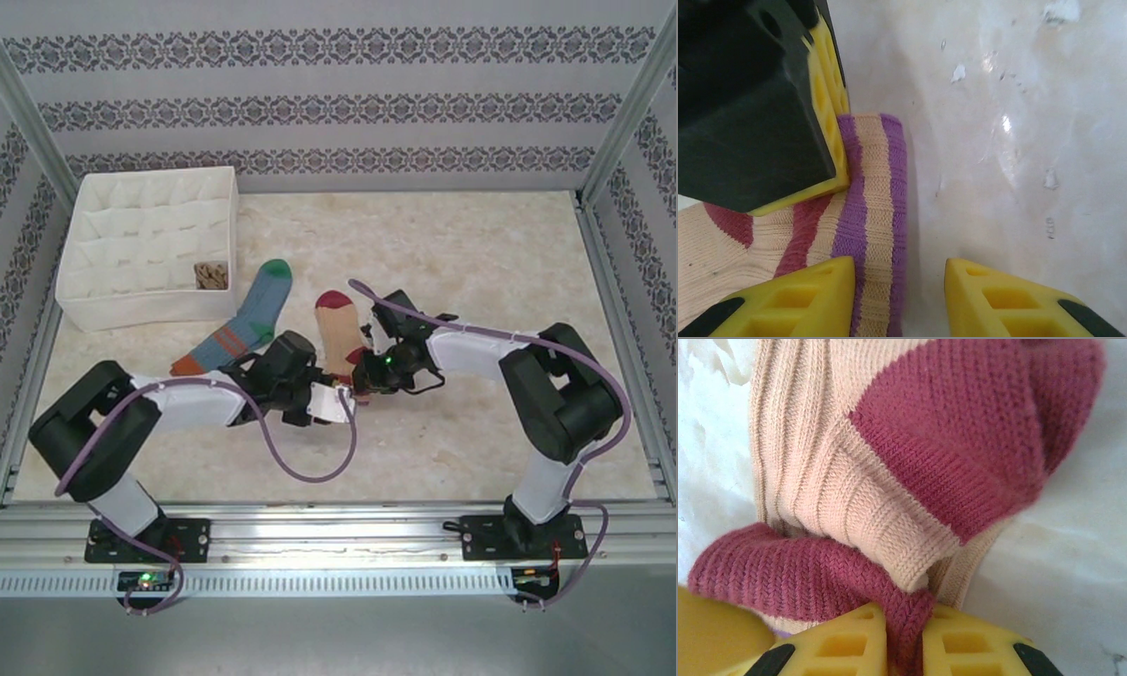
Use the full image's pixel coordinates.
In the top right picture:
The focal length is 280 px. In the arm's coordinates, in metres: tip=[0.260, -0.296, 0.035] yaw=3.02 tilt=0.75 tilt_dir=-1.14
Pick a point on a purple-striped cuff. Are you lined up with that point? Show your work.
Purple-striped cuff: pixel (867, 211)
Where the gripper would land, going straight down: (908, 269)
Offset right in the picture: about -0.014 m
Offset up in the picture: about 0.021 m
Picture right, in the arm's axes = (cos(yaw), sin(yaw)) = (cos(3.02), sin(3.02)) = (-0.993, 0.121)
Picture up, in the arm's axes = (-sin(yaw), cos(yaw)) = (-0.121, -0.993)
Move = offset right * picture right + offset up * picture up = -0.014 * (-0.993, 0.121) + 0.021 * (-0.121, -0.993) = (0.011, -0.023) m
Target = tip + move = (0.260, -0.296) + (0.011, -0.023) = (0.271, -0.319) m
Length of the move = sqrt(0.011^2 + (-0.023)^2) = 0.025 m
Lined up (within 0.02 m)? 0.025 >= 0.02, so no
